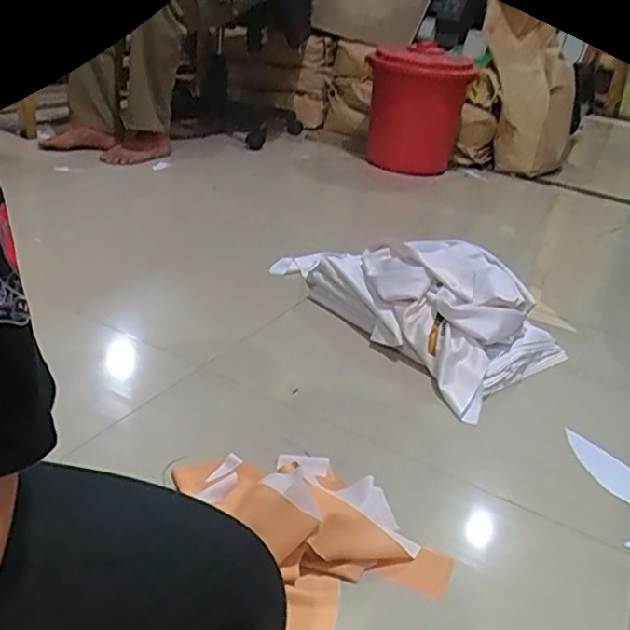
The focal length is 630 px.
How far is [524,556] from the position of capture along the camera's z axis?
0.69 m

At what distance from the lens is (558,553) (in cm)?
69.7

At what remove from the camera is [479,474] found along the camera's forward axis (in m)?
0.78

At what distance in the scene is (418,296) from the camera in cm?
98.0

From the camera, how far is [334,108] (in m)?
2.11

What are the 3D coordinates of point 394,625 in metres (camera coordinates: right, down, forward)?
(0.076, 0.298, 0.601)

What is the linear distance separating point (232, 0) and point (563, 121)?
967 millimetres

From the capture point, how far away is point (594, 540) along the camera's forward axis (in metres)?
0.72

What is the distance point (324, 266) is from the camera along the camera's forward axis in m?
1.10

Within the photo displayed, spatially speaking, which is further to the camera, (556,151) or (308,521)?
(556,151)

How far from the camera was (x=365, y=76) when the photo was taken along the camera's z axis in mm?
1857

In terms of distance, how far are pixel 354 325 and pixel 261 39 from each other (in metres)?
1.12

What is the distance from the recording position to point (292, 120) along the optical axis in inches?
84.82

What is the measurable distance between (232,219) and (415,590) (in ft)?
4.13

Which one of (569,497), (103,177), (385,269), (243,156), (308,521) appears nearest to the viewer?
(308,521)

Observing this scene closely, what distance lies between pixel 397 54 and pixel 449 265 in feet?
3.26

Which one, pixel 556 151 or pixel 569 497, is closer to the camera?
pixel 569 497

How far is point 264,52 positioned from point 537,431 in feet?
4.57

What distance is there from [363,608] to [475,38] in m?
1.57

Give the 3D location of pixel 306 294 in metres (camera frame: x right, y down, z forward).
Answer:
(-0.016, -0.037, 1.162)

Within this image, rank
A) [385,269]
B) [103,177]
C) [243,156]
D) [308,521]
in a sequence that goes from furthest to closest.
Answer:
[243,156]
[103,177]
[385,269]
[308,521]

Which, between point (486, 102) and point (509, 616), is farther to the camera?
point (486, 102)

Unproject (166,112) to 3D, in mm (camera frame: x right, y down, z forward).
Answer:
(-395, -539, 1665)
